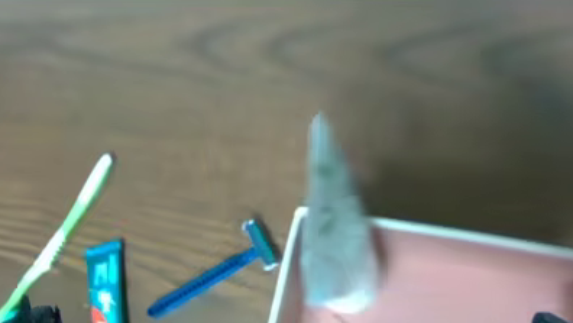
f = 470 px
### Given the spot at pixel [488, 13] and the spot at pixel [557, 162], return the one closer to the camera.
The spot at pixel [557, 162].

### Give an estimate of the distance between the spot at pixel [557, 162] and the spot at pixel [207, 126].
30.6 cm.

### How far does the spot at pixel [225, 67] lie from the point of view of this shot?
47.5 cm.

### What distance is the spot at pixel [207, 126] from the camera at?
45.2 cm.

### Where along the depth axis is the spot at pixel [495, 23], counting from the camera?
43.5 cm.

